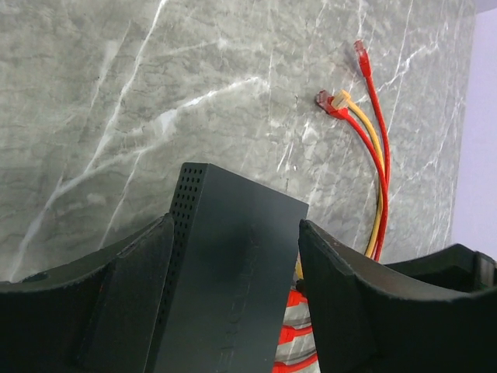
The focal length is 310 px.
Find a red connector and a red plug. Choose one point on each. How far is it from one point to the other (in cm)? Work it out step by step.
Red connector: pixel (289, 333), depth ≈ 24.0 cm
Red plug: pixel (365, 65), depth ≈ 31.5 cm
Gap across the image ≈ 26.0 cm
Depth gap = 31.5 − 24.0 = 7.5 cm
Straight-line distance = √(gap across the image² + depth gap²) = √(26.0² + 7.5²) = 27.1 cm
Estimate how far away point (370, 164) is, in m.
0.352
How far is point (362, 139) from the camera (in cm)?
33.3
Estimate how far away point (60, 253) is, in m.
0.139
